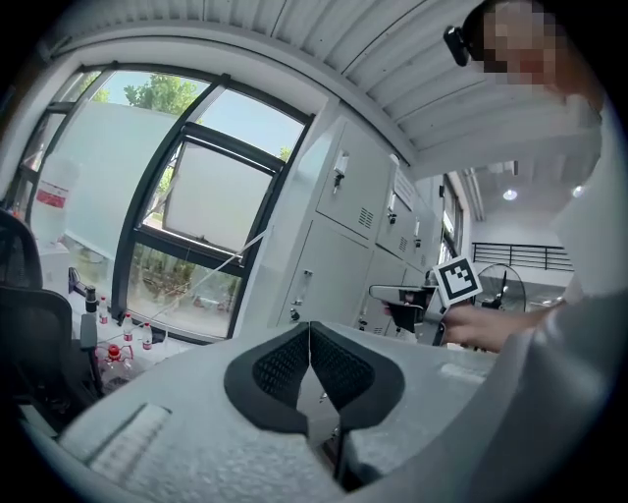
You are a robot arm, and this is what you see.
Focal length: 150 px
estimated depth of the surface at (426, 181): 1748 mm
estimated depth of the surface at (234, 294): 1080 mm
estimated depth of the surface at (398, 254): 659 mm
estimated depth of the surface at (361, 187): 527 mm
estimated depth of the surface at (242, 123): 983 mm
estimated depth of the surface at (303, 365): 94 mm
